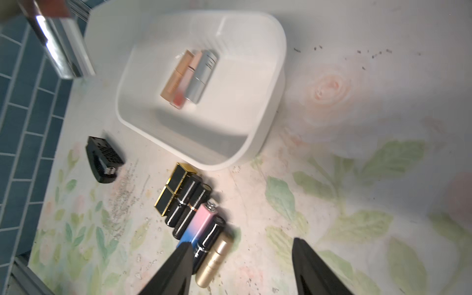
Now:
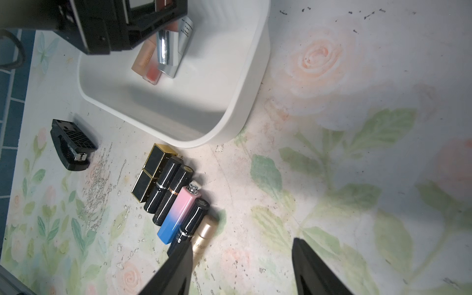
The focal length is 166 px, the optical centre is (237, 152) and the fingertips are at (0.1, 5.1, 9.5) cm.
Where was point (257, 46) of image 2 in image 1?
[277, 78]
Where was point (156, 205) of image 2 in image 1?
[176, 219]
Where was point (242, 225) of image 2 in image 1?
[256, 244]
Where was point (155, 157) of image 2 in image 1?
[177, 175]
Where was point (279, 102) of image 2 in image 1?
[293, 129]
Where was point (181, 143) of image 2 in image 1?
[206, 166]
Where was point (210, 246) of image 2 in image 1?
[225, 263]
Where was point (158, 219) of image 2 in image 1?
[177, 233]
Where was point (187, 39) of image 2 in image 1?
[210, 71]
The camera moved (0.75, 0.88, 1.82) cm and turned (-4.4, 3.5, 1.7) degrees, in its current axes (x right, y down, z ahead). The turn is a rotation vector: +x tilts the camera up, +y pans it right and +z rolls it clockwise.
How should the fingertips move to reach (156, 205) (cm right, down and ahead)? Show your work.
Same point in image 1: (176, 219)
Lens distortion: small
Without the rotation = (176, 219) rotated by (4.4, -3.5, -1.7) degrees = (168, 208)
Parallax in x = 168 − 156 = 12 px
Pixels from centre = 168 − 237 = -69 px
Depth = (focal length × move right − pixels from centre × move ahead) / parallax = (166 × 0.75 − (-69) × 1.82) / 12 = (124.5 − (-125.58)) / 12 = 250.08 / 12 = 20.8 cm
Right of the camera ≈ -10.2 cm
Down from the camera ≈ 6.2 cm
From the fingertips = (right, down, depth) − fingertips = (-10.2, 6.2, 20.8) − (0.1, 5.1, 9.5) = (-10.3, 1.1, 11.3) cm
Between the fingers? no
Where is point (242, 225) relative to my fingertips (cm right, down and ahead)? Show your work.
Same point in image 1: (256, 244)
Lens distortion: small
Without the rotation = (256, 244) rotated by (4.4, -3.5, -1.7) degrees = (248, 227)
Parallax in x = 248 − 242 = 6 px, too small to triangulate
Depth ≈ 19.1 cm
Right of the camera ≈ 0.5 cm
Down from the camera ≈ 7.8 cm
From the fingertips = (right, down, depth) − fingertips = (0.5, 7.8, 19.1) − (0.1, 5.1, 9.5) = (0.4, 2.7, 9.6) cm
Between the fingers? no
